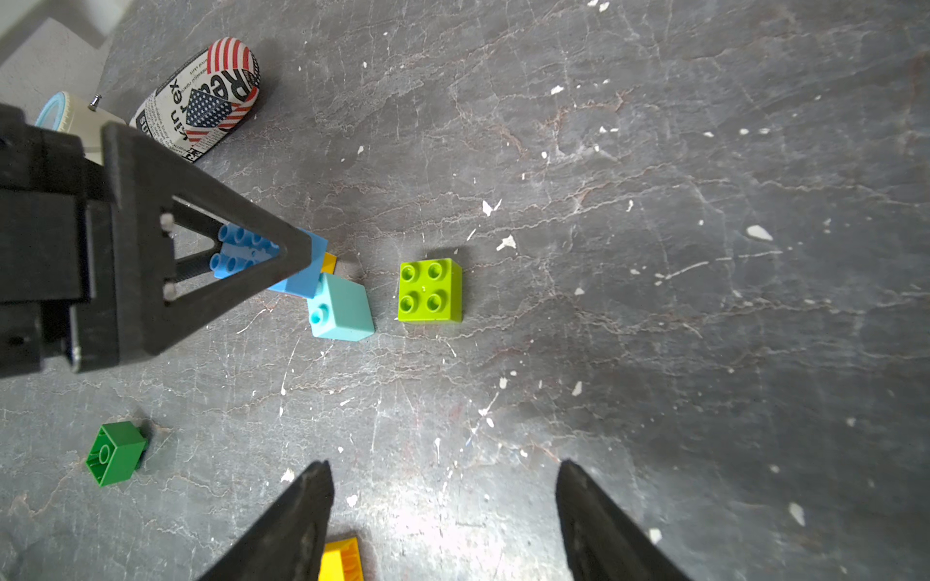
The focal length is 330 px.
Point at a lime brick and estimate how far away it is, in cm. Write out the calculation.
Pixel: (431, 291)
Opposite edges: (430, 260), (430, 321)
Span in pixels = 321 − 260 = 61 px
Real span ≈ 3.1 cm
Depth = focal length × real span / span in pixels = 330 × 3.1 / 61 = 16.8 cm
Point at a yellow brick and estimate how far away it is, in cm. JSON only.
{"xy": [342, 558], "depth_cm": 17.4}
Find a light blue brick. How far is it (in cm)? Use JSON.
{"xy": [342, 312], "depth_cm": 18.7}
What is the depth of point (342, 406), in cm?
20.6
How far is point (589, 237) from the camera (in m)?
0.169
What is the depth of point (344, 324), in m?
0.186
